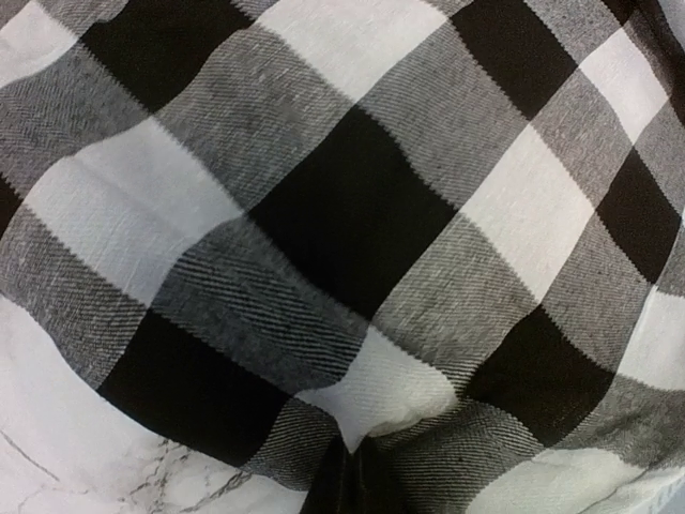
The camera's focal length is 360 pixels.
Operator: How deep is the checked cloth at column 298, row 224 relative to the fingertips, in the gripper's pointing direction?
Robot: 20 millimetres.
Operator: How much do the fingers need to go left or right to get in line with the checked cloth?
Robot: Left: 13 millimetres.
Operator: Should the gripper go up or down in the onboard camera view so it's aimed squarely at the checked cloth?
a) up
b) down
Robot: a) up
